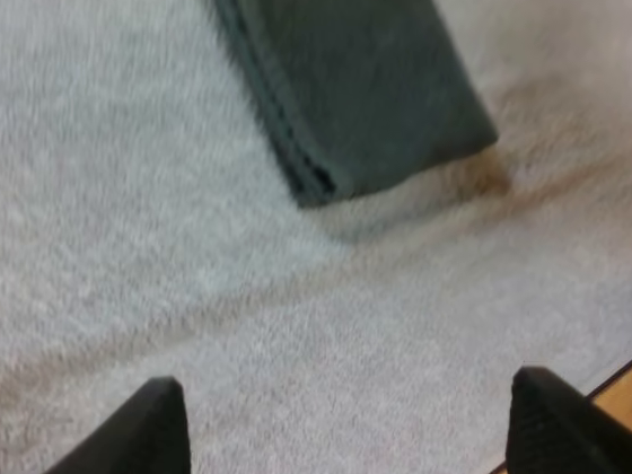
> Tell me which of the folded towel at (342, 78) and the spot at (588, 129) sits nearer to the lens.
the folded towel at (342, 78)
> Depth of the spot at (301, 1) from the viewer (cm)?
37 centimeters
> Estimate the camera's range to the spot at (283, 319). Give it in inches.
13 inches
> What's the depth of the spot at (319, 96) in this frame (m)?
0.37 meters
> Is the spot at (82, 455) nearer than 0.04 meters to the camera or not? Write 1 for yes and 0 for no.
0
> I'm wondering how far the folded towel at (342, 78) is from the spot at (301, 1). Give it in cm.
4 centimeters
